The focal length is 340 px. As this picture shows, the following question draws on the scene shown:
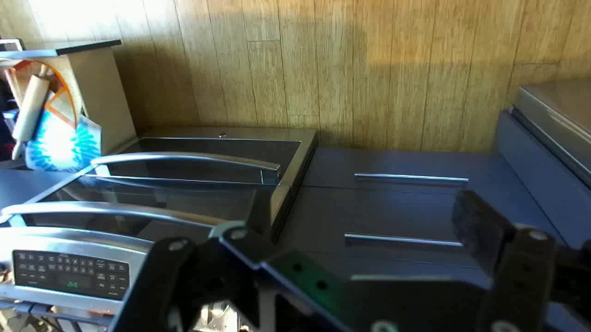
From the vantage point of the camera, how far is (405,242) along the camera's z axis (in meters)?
0.812

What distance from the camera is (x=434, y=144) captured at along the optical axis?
1.330 meters

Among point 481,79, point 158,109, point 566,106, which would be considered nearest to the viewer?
point 566,106

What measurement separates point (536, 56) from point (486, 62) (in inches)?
5.84

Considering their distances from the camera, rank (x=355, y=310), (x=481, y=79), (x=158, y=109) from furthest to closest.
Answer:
1. (x=158, y=109)
2. (x=481, y=79)
3. (x=355, y=310)

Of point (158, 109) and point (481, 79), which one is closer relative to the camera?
point (481, 79)

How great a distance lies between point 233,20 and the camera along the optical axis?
4.121 ft

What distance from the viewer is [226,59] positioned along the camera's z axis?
1333 millimetres

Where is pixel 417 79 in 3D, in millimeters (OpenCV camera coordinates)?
(438, -323, 1236)

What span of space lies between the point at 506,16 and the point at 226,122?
1.089 metres

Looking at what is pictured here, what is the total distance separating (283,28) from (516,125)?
863 mm

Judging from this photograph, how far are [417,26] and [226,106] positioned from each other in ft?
2.617

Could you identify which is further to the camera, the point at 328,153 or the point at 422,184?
the point at 328,153

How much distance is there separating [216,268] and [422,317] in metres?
0.065

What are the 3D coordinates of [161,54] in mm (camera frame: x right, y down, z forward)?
(-554, -461, 1384)

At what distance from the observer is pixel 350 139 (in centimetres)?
139.3

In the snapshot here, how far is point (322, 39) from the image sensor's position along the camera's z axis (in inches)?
48.71

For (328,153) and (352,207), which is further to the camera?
(328,153)

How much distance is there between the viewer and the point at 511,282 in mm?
87

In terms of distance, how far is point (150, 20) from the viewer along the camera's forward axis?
4.356ft

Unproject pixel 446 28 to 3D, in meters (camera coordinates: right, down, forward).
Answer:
(0.502, -0.470, 1.146)

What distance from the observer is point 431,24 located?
115.0cm

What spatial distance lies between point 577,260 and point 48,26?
1.853 metres
